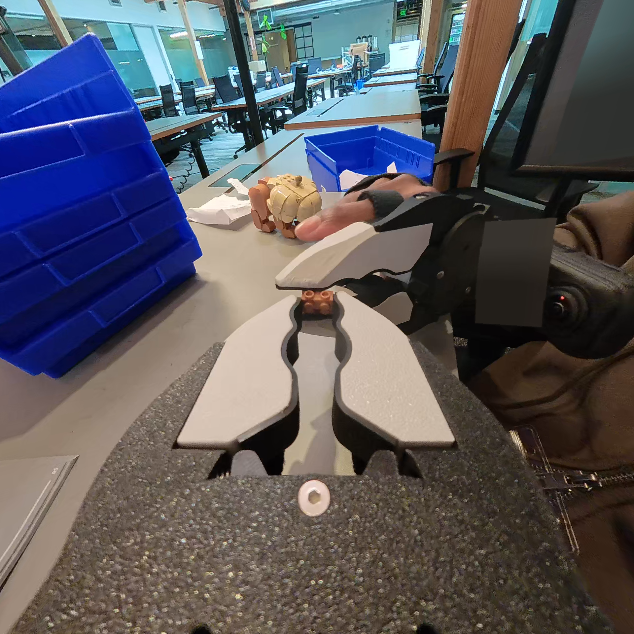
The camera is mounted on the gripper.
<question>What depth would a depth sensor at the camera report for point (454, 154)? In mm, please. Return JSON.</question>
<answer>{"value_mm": 1266}</answer>
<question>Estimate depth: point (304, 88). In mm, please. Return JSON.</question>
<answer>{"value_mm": 3720}</answer>
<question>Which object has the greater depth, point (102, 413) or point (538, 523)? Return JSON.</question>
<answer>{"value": "point (102, 413)"}</answer>
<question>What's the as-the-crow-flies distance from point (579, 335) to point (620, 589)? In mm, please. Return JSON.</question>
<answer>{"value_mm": 124}</answer>
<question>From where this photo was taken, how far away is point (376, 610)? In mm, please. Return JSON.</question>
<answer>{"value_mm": 38}</answer>
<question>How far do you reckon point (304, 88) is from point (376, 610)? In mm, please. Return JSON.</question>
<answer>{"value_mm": 4907}</answer>
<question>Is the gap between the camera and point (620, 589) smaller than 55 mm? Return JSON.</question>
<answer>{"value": false}</answer>
